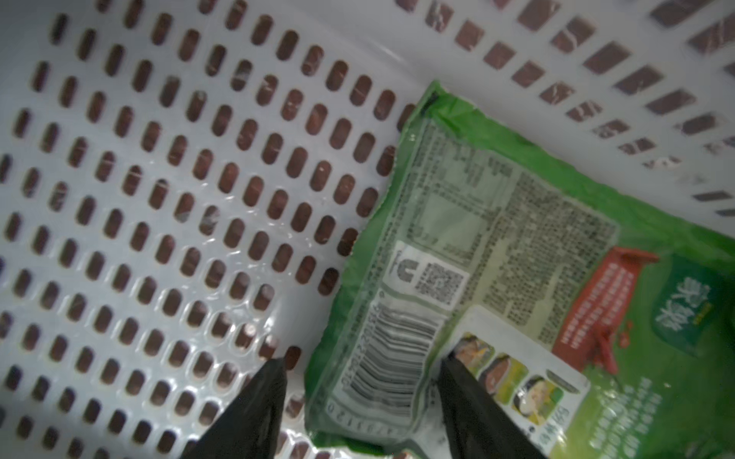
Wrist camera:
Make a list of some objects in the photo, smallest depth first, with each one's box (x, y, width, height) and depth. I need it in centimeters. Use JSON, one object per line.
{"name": "white plastic basket", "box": [0, 0, 735, 459], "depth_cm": 9.0}
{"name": "green food package", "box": [305, 83, 430, 376], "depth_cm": 9.5}

